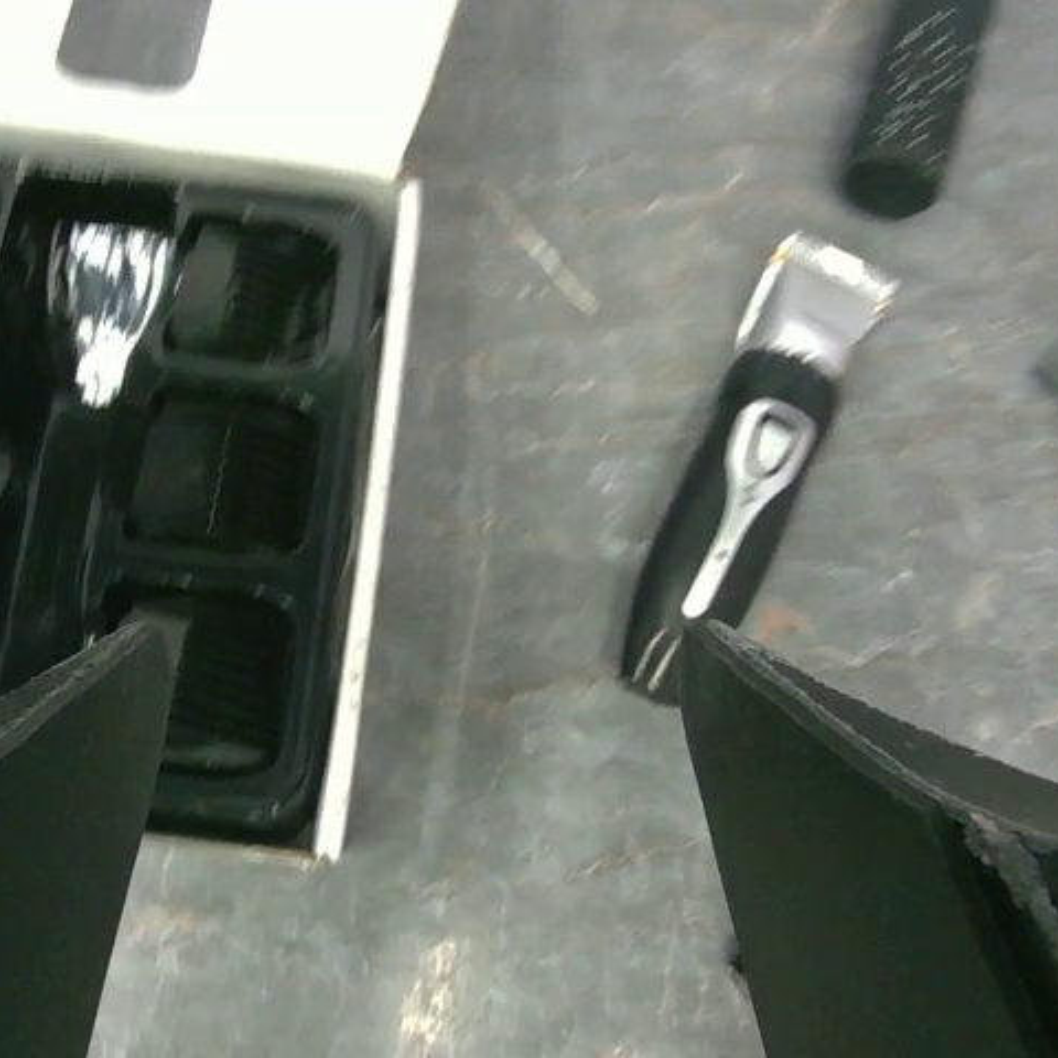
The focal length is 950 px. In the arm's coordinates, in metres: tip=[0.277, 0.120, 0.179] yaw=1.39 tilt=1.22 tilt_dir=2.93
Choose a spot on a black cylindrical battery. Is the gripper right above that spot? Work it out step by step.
Black cylindrical battery: at (907, 131)
Spot straight below the gripper: (389, 754)
Gap right in the image ≈ 0.194 m
Gap up in the image ≈ 0.231 m
Image right, in the arm's axes = (cos(yaw), sin(yaw)) = (cos(1.39), sin(1.39)) = (0.180, 0.984)
Image up, in the arm's axes = (-sin(yaw), cos(yaw)) = (-0.984, 0.180)
Move = gap right × image right + gap up × image up = 0.194 × (0.180, 0.984) + 0.231 × (-0.984, 0.180) = (-0.192, 0.232) m
New position = tip + move = (0.277, 0.120) + (-0.192, 0.232) = (0.085, 0.352) m
Length of the move = √((-0.192)² + 0.232²) = 0.301 m
Lined up (within 0.02 m)? 0.301 ≥ 0.02, so no
